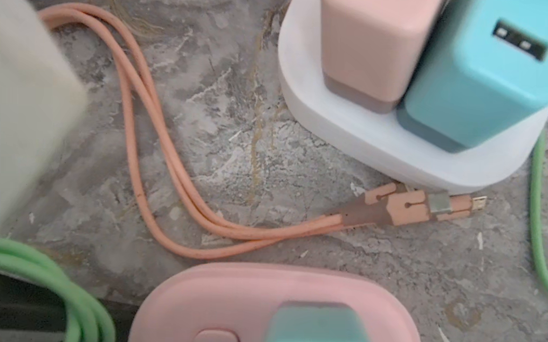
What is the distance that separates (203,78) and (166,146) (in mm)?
31

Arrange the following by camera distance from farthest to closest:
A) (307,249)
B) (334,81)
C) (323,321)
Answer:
(307,249)
(334,81)
(323,321)

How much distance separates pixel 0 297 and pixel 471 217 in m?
0.160

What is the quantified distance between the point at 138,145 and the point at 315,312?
10.4 cm

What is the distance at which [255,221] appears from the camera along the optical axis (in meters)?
0.149

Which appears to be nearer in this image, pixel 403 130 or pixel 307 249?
pixel 403 130

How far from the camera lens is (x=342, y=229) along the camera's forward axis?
14.2 centimetres

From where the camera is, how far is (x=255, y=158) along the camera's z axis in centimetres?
15.4

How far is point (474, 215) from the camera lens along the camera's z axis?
0.143 meters

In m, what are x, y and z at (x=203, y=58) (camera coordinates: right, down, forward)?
(-0.030, -0.045, 0.162)

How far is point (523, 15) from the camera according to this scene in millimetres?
76

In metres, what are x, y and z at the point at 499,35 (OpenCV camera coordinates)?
(0.050, -0.028, 0.078)

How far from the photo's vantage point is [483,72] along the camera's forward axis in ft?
0.246

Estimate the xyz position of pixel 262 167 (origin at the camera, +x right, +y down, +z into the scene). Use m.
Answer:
(-0.004, -0.001, 0.153)

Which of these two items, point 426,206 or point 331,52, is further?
point 426,206

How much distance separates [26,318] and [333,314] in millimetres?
84

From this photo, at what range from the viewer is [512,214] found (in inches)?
5.60

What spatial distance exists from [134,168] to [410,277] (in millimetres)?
120

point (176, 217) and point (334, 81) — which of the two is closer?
point (334, 81)

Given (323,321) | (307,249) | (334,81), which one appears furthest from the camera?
(307,249)

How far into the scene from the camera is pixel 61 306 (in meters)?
0.112

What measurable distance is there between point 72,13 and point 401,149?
145 millimetres

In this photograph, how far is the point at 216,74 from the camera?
160mm
